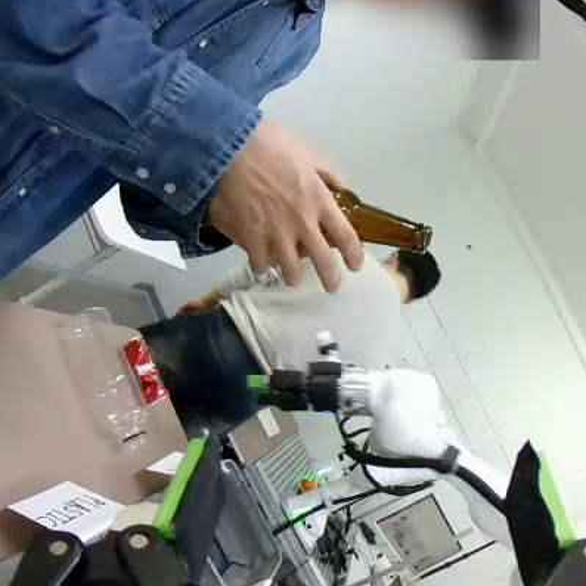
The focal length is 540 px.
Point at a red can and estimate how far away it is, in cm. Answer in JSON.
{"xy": [142, 372], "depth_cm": 98.9}
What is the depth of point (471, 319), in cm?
366.0
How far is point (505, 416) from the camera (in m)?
3.554
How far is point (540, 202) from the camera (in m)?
3.225
